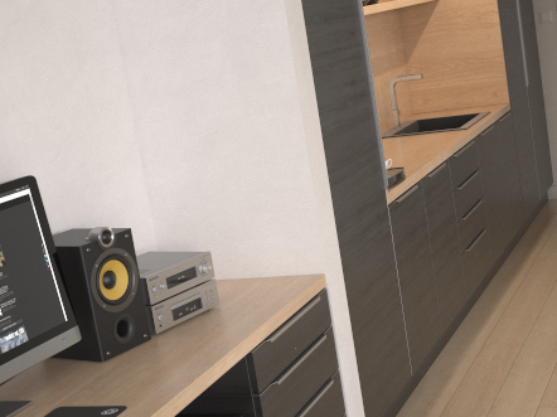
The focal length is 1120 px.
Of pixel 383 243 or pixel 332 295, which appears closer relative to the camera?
pixel 332 295

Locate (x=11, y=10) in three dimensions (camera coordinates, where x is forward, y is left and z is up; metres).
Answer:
(3.18, 0.75, 0.56)

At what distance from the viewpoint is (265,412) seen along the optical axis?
10.2 ft

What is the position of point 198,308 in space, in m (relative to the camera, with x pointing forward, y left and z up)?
(3.34, 0.24, -0.30)

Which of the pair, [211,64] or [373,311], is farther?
[373,311]

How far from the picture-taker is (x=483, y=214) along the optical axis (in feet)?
18.9

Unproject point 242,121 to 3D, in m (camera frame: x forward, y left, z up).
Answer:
(3.61, 0.12, 0.28)

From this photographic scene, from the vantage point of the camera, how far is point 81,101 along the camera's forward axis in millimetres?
3468

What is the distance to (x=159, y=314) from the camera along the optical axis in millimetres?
3212

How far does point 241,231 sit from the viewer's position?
370 cm

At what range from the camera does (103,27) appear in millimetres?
3625

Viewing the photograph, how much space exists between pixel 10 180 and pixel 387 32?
3.96 m

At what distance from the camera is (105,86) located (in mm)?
3604

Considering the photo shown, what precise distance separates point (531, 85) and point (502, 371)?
10.4 feet

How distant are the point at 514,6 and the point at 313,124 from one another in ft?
12.5

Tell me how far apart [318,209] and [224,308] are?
1.52ft

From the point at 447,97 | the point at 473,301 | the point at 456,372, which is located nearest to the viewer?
the point at 456,372

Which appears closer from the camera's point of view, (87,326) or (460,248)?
(87,326)

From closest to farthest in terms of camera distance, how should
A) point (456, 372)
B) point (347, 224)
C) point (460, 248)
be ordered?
point (347, 224) < point (456, 372) < point (460, 248)

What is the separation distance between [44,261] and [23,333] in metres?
0.21

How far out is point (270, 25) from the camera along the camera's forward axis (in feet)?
11.5

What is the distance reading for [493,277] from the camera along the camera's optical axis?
6.08 m

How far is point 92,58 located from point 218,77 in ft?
1.32
